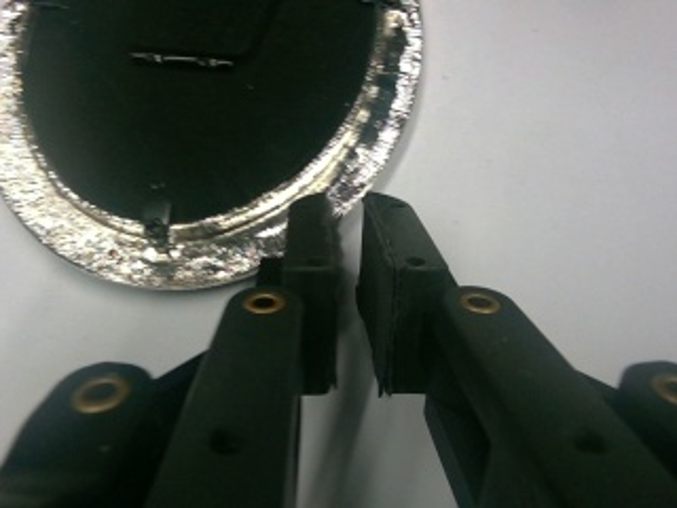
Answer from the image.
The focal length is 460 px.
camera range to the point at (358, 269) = 10.4 centimetres
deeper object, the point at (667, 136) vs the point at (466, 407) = the point at (667, 136)
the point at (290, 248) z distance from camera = 8.3 centimetres
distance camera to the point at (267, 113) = 12.5 centimetres
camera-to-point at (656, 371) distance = 6.3 centimetres
